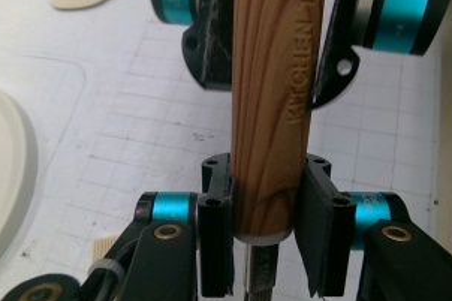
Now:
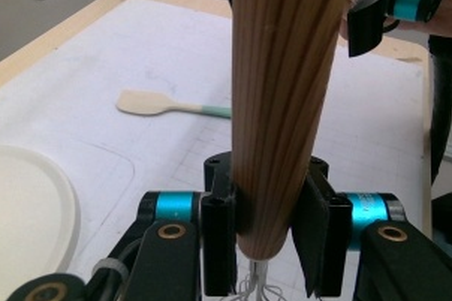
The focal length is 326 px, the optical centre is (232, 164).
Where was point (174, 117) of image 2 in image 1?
[121, 2]
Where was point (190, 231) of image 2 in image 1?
on the gripper
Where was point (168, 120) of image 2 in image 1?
[115, 7]
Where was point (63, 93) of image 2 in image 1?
out of view
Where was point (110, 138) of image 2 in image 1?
[51, 44]
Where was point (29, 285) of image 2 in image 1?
on the gripper
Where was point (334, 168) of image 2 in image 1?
hidden
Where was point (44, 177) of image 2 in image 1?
out of view
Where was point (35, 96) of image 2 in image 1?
out of view
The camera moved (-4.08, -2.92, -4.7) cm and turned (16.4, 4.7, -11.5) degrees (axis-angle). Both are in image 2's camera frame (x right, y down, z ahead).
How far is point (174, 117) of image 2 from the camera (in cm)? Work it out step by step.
Same point in image 1: (121, 2)
Lens distortion: small
Without the rotation = (121, 2) rotated by (-16.4, -4.7, 11.5) degrees = (127, 84)
Shift in x = 127 − 174 = -47 px
Pixels from centre = 127 − 232 = -105 px
Depth = (focal length × move right − pixels from centre × move ahead) / shift = (326 × (-4.08) − (-105) × (-4.7)) / (-47) = (-1330.08 − 493.5) / (-47) = -1823.58 / (-47) = 38.8 cm
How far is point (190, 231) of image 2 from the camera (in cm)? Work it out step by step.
Same point in image 1: it moves with the camera, so can't triangulate
Depth ≈ 7.1 cm
